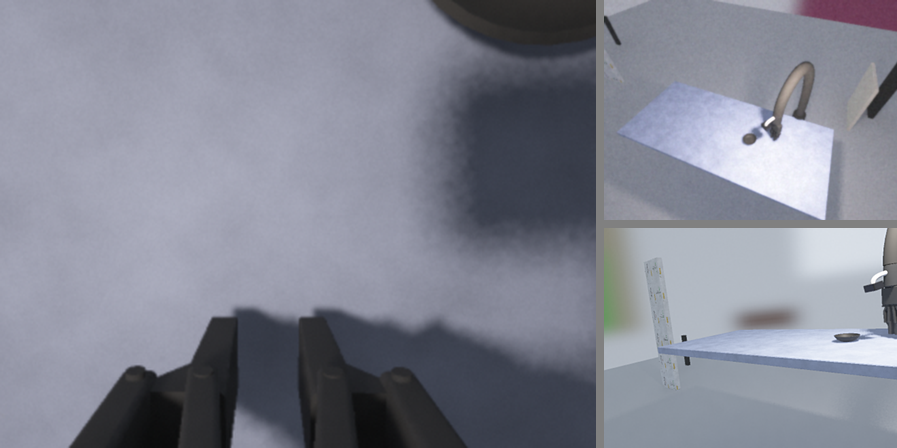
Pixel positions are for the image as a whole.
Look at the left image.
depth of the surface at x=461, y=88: 15.3 cm
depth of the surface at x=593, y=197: 15.9 cm
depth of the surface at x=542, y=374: 16.8 cm
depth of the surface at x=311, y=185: 15.7 cm
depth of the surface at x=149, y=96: 15.2 cm
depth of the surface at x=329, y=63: 15.1 cm
